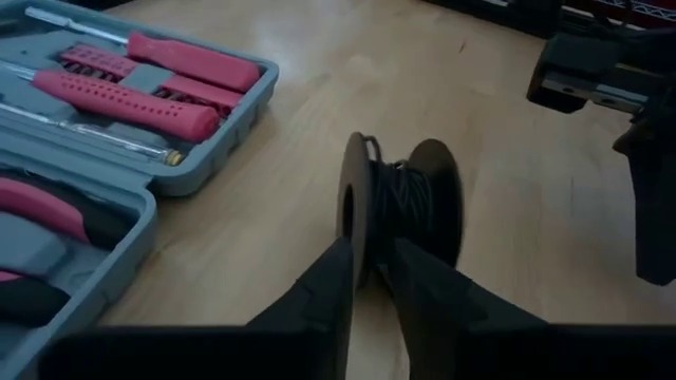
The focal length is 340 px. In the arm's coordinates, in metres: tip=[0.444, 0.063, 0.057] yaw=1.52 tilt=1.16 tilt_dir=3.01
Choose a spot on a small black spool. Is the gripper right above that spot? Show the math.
Small black spool: pixel (407, 206)
Where the gripper would land: (342, 326)
Error right in the picture ~ 0.013 m
Error up in the picture ~ 0.020 m
Picture right, in the arm's axes = (cos(yaw), sin(yaw)) = (cos(1.52), sin(1.52)) = (0.051, 0.999)
Picture up, in the arm's axes = (-sin(yaw), cos(yaw)) = (-0.999, 0.051)
Move = error right * picture right + error up * picture up = 0.013 * (0.051, 0.999) + 0.020 * (-0.999, 0.051) = (-0.019, 0.014) m
New position = tip + move = (0.444, 0.063) + (-0.019, 0.014) = (0.425, 0.077) m
Distance to move = sqrt((-0.019)**2 + 0.014**2) = 0.024 m
Lined up (within 0.02 m)? 0.024 >= 0.02, so no
